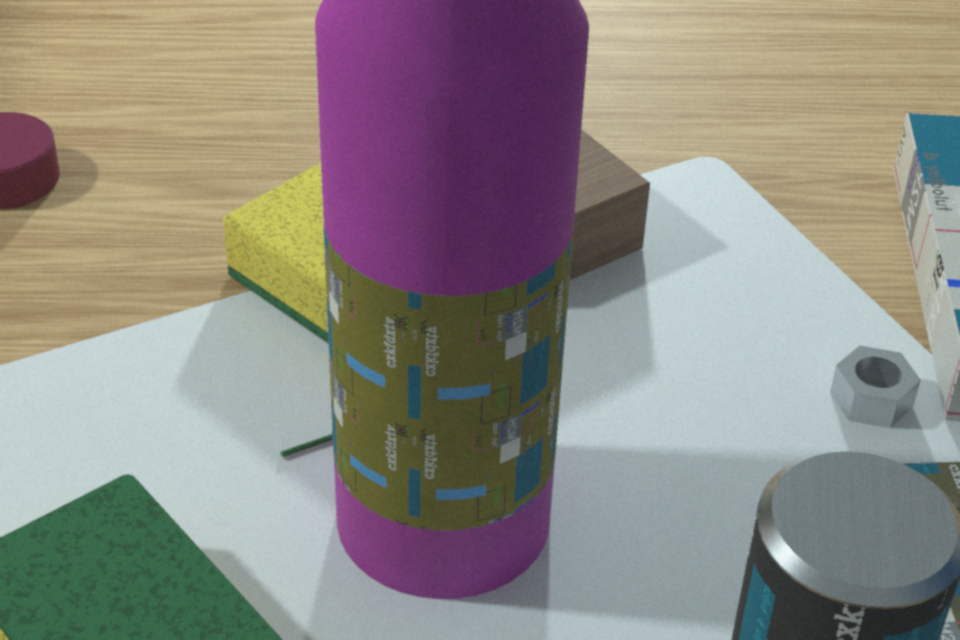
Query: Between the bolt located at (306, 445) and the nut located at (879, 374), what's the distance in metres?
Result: 0.258
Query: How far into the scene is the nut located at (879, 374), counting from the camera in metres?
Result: 0.747
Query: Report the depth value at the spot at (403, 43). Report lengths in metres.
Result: 0.499
